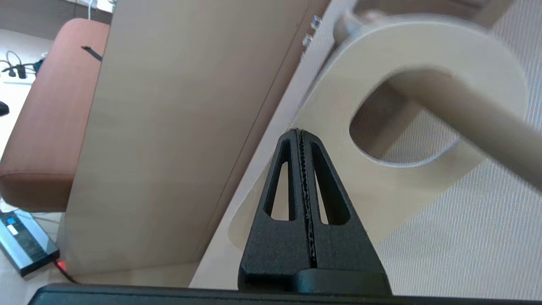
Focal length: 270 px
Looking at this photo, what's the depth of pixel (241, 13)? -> 53.5 cm
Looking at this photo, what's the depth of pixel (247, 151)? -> 79.2 cm
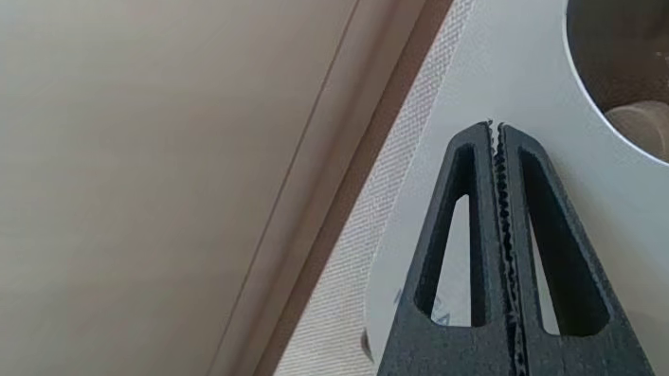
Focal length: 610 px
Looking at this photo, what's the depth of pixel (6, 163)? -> 54.9 cm
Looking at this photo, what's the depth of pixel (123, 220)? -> 63.8 cm
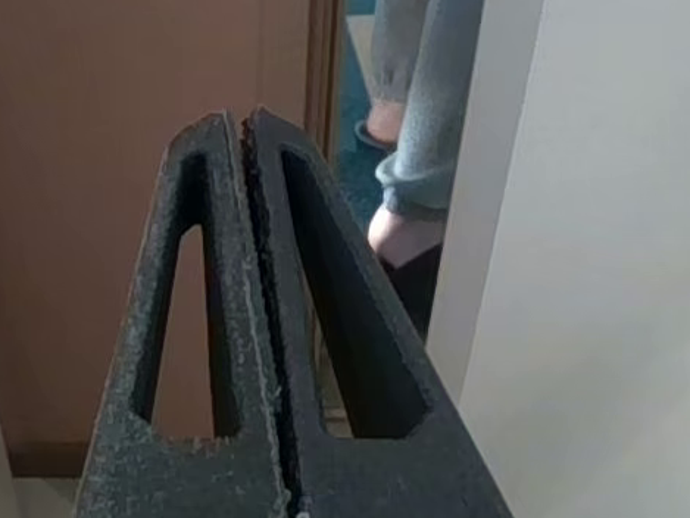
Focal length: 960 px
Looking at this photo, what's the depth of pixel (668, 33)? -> 52.7 cm
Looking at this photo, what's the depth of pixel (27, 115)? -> 76.0 cm
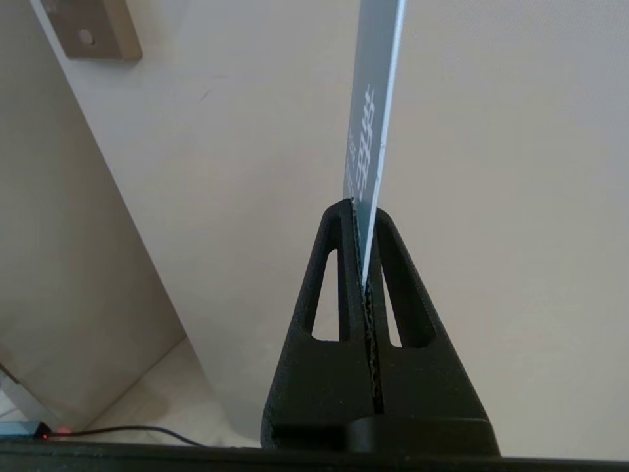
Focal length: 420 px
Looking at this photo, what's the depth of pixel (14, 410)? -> 102.1 cm
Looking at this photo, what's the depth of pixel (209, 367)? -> 78.7 cm
